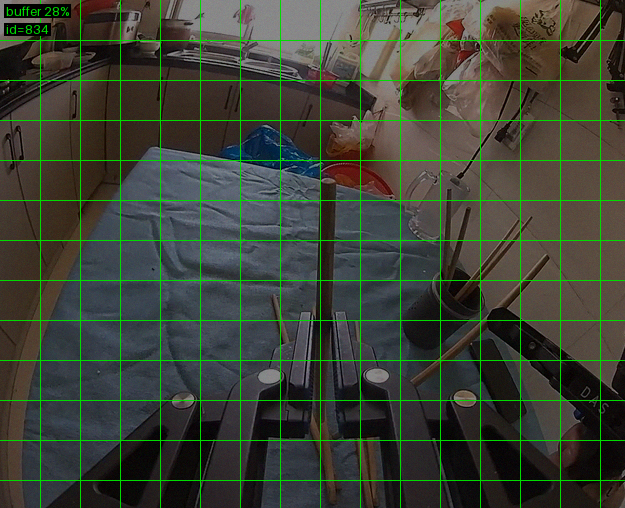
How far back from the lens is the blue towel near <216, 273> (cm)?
34.1 centimeters.
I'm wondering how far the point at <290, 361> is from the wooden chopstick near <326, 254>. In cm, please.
4.4 centimeters.
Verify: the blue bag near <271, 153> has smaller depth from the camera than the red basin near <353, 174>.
Yep.
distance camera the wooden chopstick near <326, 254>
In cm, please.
11.3 centimeters.
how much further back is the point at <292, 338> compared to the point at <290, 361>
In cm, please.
22.0 centimeters.
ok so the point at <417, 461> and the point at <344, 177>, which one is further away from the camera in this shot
The point at <344, 177>.
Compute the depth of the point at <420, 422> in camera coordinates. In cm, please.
5.9 centimeters.
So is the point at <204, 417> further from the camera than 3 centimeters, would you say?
Yep.
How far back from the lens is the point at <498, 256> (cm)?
33.2 centimeters.
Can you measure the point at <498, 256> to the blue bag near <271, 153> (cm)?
74.3 centimeters.
